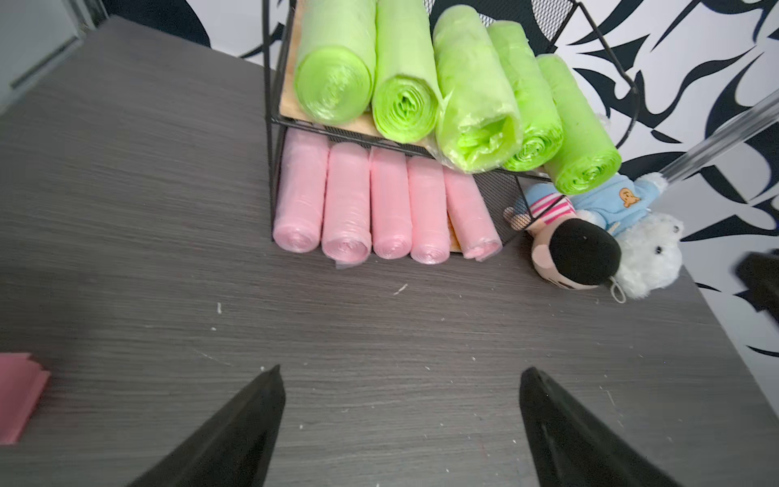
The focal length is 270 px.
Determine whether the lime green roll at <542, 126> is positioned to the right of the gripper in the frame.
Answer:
yes
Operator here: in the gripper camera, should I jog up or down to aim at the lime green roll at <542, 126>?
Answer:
up
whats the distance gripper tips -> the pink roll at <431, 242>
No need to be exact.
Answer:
223 millimeters
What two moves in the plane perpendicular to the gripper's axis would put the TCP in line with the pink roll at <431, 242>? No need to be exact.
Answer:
40 millimeters to the right, 60 millimeters down
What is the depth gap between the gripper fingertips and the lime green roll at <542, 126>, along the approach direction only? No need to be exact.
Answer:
150 millimeters
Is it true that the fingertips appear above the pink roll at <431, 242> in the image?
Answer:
no
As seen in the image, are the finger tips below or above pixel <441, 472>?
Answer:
above
